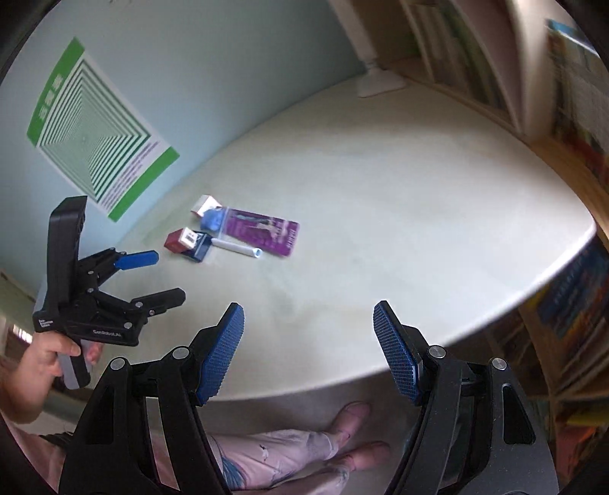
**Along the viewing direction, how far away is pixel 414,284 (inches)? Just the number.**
7.7

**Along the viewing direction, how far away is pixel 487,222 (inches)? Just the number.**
7.2

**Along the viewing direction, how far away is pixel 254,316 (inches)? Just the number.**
10.2

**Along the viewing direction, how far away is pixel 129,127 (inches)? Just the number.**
20.5

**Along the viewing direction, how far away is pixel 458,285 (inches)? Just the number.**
6.8

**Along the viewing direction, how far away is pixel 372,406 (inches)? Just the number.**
28.6

